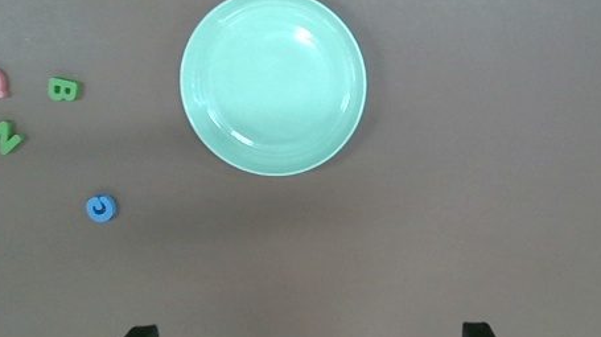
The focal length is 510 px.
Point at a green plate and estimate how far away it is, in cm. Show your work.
Location: (272, 82)
Edges: (180, 83), (366, 83)
Size in the image = 366 − 180 = 186 px
Physical size ≈ 19.9 cm
Depth = focal length × physical size ÷ size in the image = 510 × 19.9 ÷ 186 = 54.6 cm
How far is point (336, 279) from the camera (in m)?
0.614
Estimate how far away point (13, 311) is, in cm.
63.0
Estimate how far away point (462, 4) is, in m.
0.548
